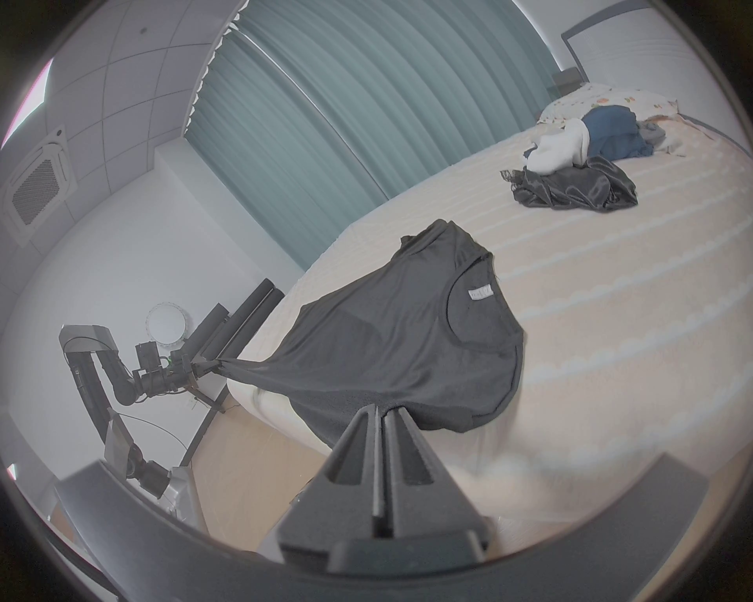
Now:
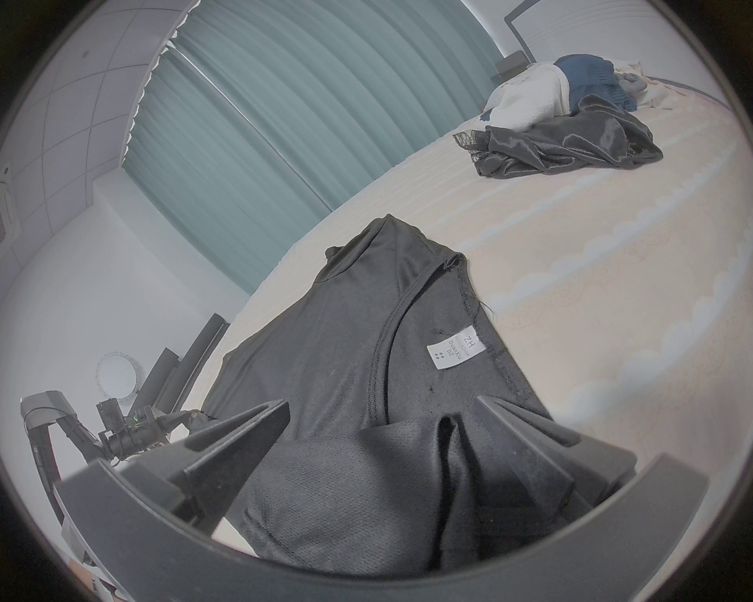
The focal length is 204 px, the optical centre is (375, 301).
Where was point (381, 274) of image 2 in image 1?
[444, 258]
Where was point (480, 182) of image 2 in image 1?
[513, 206]
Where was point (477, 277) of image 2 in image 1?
[496, 266]
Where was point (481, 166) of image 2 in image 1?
[516, 195]
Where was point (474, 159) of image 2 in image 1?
[513, 188]
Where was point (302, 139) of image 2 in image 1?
[366, 130]
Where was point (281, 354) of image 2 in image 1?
[370, 301]
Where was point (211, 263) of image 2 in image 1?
[268, 233]
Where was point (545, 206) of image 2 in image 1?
[542, 232]
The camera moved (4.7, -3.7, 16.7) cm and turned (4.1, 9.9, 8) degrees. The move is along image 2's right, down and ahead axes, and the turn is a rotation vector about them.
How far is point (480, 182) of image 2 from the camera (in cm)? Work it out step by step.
Same point in image 1: (513, 206)
Lens distortion: too large to triangulate
Depth by eye ≈ 24.5 cm
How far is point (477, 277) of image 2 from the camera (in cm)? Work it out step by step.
Same point in image 1: (496, 266)
Lens distortion: too large to triangulate
Depth by eye ≈ 14.5 cm
